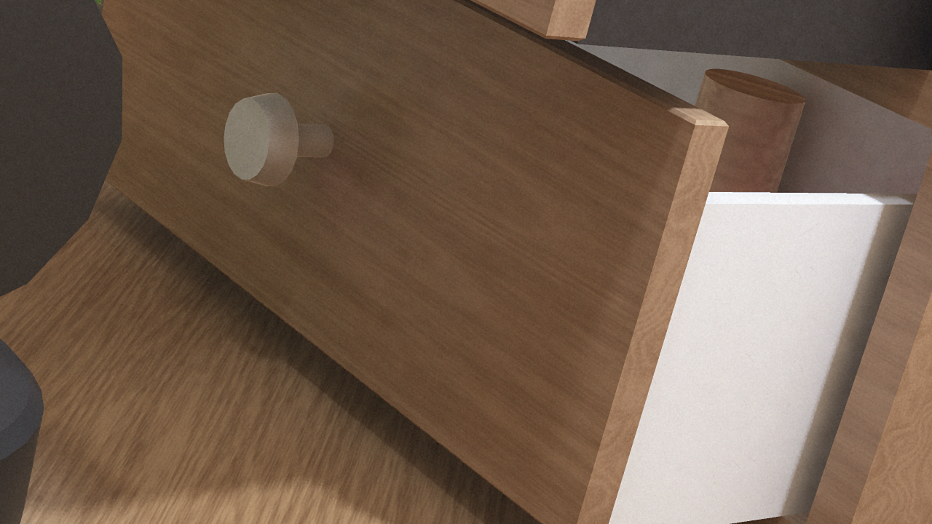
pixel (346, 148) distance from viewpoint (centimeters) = 59.0
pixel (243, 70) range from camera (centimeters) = 63.2
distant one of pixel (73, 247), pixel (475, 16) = pixel (73, 247)
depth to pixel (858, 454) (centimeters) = 55.2
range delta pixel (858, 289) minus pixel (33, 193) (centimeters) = 11.9
